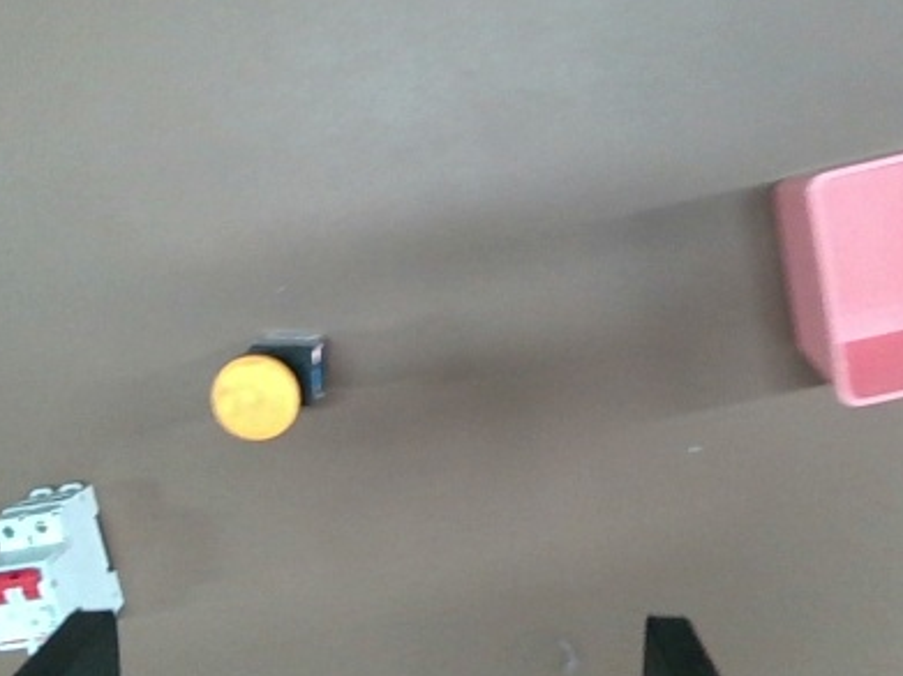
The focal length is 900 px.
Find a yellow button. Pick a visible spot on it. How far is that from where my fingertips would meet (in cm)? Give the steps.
Where the fingertips would meet: pixel (390, 640), depth ≈ 16.4 cm
Yellow button: pixel (255, 391), depth ≈ 40.3 cm
Forward = object depth - fingertip depth = 40.3 - 16.4 = 23.9 cm
Right of the fingertips ≈ -7.7 cm
Down from the fingertips ≈ -2.6 cm
Straight-line distance = √(forward² + right² + down²) = √(23.9² + (-7.7)² + (-2.6)²) = 25.2 cm
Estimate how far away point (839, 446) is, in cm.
48.5
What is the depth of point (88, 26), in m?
0.450
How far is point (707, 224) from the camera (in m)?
0.464
